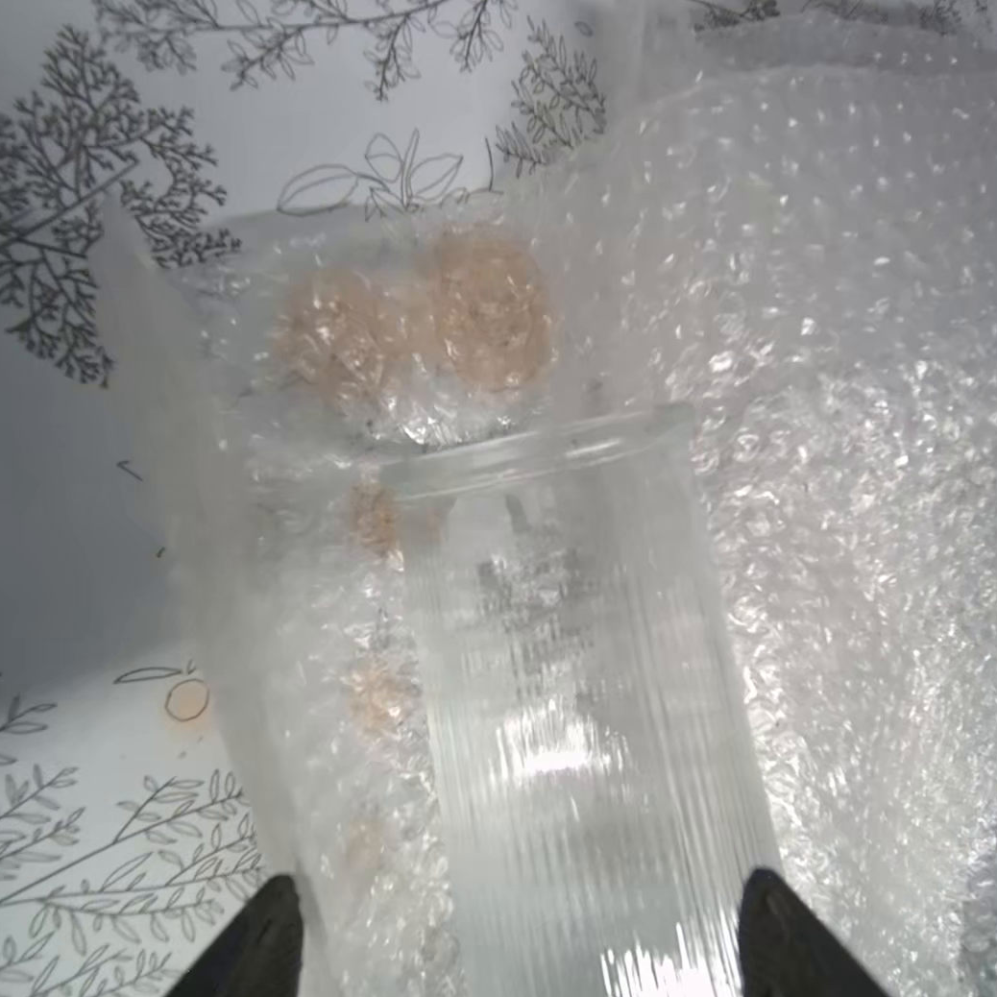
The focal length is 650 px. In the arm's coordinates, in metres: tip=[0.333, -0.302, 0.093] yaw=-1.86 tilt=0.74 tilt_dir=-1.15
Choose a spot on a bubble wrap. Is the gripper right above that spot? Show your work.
Bubble wrap: at (929, 480)
Going straight down, the gripper lands at: (341, 759)
Error right in the image ≈ 0.143 m
Error up in the image ≈ 0.063 m
Image right, in the arm's axes = (cos(yaw), sin(yaw)) = (cos(-1.86), sin(-1.86)) = (-0.285, -0.958)
Image up, in the arm's axes = (-sin(yaw), cos(yaw)) = (0.958, -0.285)
Move = error right × image right + error up × image up = 0.143 × (-0.285, -0.958) + 0.063 × (0.958, -0.285) = (0.020, -0.155) m
Goal = tip + move = (0.333, -0.302) + (0.020, -0.155) = (0.353, -0.457) m
Distance to move = √(0.020² + (-0.155)²) = 0.156 m
Lined up (within 0.02 m)? 0.156 ≥ 0.02, so no
